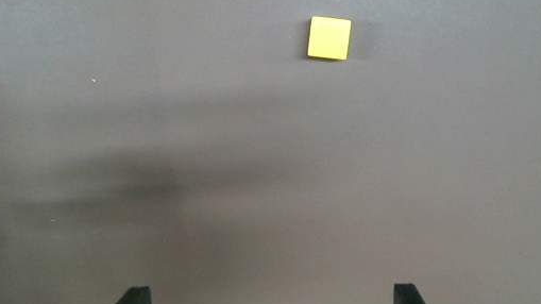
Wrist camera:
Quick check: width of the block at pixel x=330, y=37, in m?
0.052 metres

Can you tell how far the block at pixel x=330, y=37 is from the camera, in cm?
52.6 centimetres

